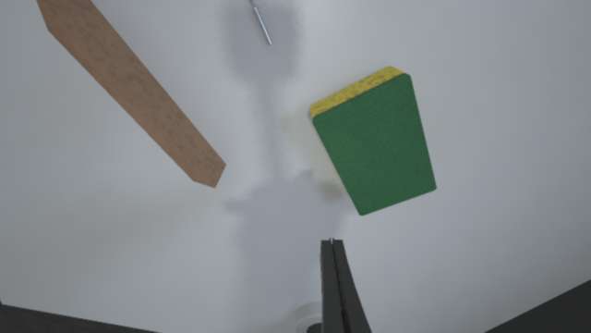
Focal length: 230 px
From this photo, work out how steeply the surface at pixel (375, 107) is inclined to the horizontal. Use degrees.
0 deg
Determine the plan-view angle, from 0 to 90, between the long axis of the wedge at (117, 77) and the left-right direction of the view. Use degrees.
62 deg
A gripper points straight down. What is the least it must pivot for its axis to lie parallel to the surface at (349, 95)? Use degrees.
1 deg
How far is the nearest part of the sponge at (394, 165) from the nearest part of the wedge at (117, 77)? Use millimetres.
91 millimetres
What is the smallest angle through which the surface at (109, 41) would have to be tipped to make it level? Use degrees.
90 deg
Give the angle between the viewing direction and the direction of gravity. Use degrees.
33 deg
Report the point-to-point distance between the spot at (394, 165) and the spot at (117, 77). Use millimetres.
193 millimetres
